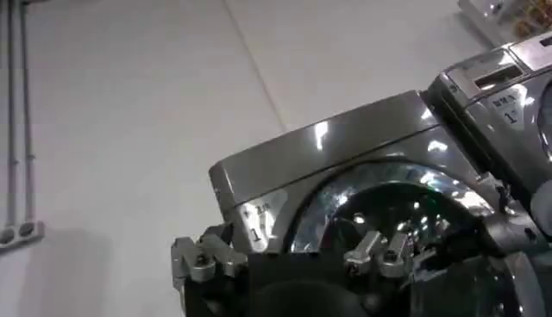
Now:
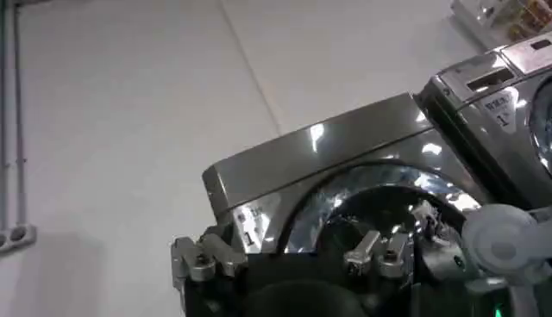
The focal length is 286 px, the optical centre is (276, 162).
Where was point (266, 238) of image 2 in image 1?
[272, 235]
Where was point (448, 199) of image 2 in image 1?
[455, 196]
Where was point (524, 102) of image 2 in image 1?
[532, 99]
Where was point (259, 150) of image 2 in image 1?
[265, 147]
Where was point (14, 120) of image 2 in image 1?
[22, 117]
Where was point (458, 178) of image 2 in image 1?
[464, 176]
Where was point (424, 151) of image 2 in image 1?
[430, 148]
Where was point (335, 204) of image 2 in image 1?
[340, 201]
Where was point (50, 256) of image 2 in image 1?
[58, 251]
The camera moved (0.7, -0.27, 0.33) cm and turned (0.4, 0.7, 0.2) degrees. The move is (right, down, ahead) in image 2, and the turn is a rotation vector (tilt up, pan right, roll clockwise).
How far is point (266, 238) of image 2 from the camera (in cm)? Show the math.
Same point in image 1: (272, 235)
Lens distortion: small
Corrected for the turn = (272, 235) rotated by (-0.4, -0.7, -0.2) degrees = (269, 237)
Disparity in x = 269 - 266 = 3 px, too small to triangulate
Depth ≈ 66.0 cm
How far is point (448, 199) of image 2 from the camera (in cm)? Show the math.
Same point in image 1: (455, 196)
Lens distortion: small
Corrected for the turn = (455, 196) rotated by (-0.4, -0.7, -0.2) degrees = (450, 197)
Disparity in x = 450 - 448 = 2 px, too small to triangulate
Depth ≈ 67.5 cm
